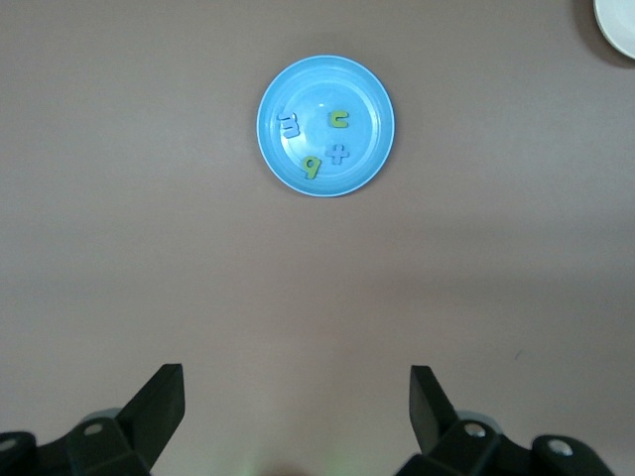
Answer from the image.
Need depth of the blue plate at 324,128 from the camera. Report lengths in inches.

22.6 inches

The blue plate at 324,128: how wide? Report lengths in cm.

19.8 centimetres

